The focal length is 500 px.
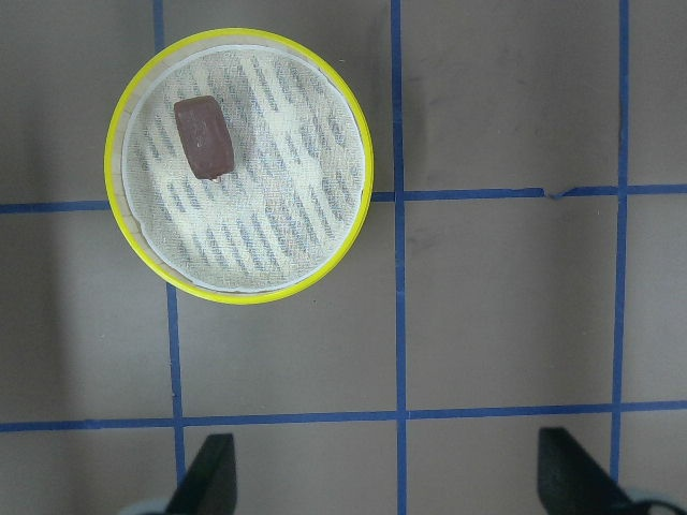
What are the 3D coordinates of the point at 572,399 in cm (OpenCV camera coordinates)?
(24.9, 15.6, 54.8)

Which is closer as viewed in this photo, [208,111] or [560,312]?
[208,111]

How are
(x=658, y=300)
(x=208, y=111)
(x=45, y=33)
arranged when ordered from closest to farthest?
(x=208, y=111) → (x=45, y=33) → (x=658, y=300)

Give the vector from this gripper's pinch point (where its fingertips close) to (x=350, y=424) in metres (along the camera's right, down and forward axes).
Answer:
(-0.007, 0.126, 0.389)

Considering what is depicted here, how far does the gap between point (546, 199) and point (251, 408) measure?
1.275 ft

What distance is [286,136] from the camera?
1.428 ft

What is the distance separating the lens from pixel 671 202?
528 millimetres

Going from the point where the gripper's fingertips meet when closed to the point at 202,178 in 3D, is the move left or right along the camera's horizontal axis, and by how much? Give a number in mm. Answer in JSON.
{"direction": "left", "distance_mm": 135}

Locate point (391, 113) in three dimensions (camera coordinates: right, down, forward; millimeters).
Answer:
(47, -149, 516)

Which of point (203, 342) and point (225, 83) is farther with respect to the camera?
point (203, 342)

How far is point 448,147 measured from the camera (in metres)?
0.52

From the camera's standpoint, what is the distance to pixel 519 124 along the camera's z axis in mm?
519

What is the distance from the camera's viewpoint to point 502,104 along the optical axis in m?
0.52

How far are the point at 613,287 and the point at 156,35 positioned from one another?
0.55 metres

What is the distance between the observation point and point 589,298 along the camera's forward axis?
0.54m

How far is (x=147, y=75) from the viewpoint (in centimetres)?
40.2

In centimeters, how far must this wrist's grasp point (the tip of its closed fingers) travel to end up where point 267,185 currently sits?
31.5

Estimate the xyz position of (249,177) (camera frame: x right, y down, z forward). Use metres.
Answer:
(-0.084, -0.070, 0.439)

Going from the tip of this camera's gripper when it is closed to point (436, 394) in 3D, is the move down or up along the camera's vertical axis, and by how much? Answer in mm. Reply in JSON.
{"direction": "down", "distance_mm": 92}

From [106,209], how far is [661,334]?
61.0 cm

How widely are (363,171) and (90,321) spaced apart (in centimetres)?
34.0

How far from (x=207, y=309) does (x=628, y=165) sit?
18.52 inches

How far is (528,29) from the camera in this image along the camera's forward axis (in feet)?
1.67

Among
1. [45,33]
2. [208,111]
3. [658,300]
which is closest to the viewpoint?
[208,111]

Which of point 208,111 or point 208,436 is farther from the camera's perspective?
point 208,436

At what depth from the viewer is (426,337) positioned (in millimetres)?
540

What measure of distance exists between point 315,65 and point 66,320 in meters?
0.38
